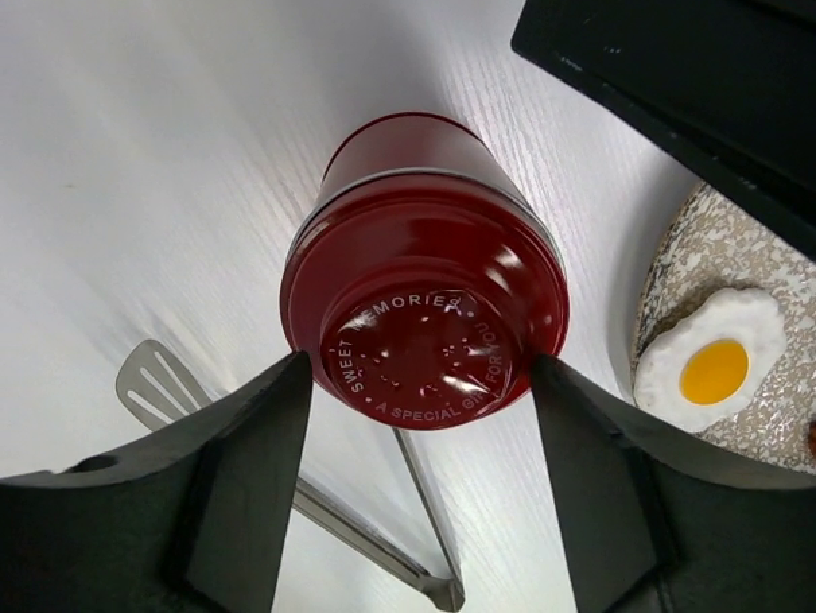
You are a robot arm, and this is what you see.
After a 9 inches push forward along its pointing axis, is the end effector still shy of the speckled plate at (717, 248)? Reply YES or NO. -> NO
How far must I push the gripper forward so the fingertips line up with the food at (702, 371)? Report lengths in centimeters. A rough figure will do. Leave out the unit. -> 7
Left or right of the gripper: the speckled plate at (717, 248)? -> right
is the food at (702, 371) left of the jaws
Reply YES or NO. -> NO
